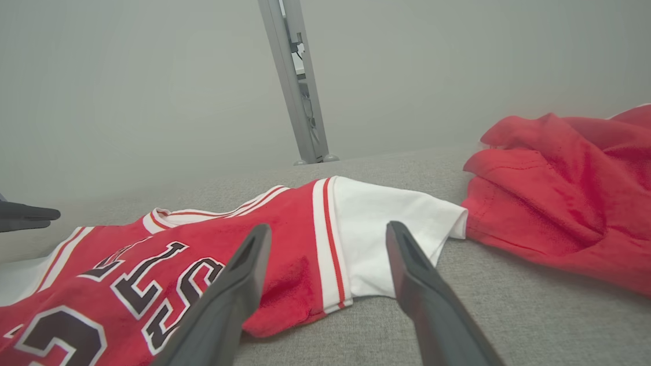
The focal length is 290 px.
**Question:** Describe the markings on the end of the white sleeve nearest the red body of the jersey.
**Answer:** red and white stripes

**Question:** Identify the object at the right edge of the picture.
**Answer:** It is a crumpled piece of bright red fabric, possibly a garment.

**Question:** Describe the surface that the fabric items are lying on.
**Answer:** a plain grey, fabric-like surface

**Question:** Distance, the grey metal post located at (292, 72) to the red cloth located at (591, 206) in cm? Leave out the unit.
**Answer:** 51.3

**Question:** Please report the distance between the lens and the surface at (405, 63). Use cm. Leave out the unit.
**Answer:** 52.9

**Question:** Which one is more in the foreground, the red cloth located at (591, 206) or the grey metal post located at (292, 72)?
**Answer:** red cloth

